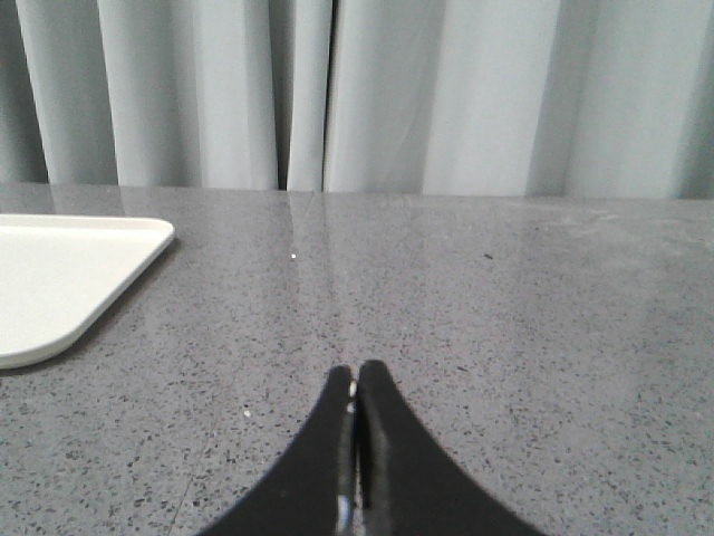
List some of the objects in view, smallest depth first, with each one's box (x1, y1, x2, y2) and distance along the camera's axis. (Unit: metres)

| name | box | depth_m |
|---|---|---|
| white tray | [0, 214, 174, 368] | 0.403 |
| white curtain | [0, 0, 714, 198] | 0.608 |

